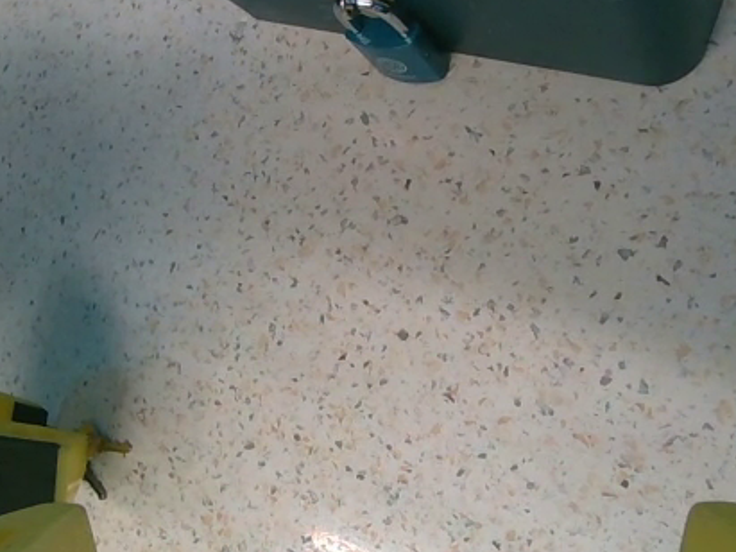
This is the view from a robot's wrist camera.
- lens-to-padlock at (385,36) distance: 20.4 cm.
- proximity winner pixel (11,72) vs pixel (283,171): Pixel (283,171).
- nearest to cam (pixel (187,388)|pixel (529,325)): Pixel (529,325).
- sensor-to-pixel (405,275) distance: 22.3 cm.
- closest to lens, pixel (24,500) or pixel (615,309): Pixel (615,309).
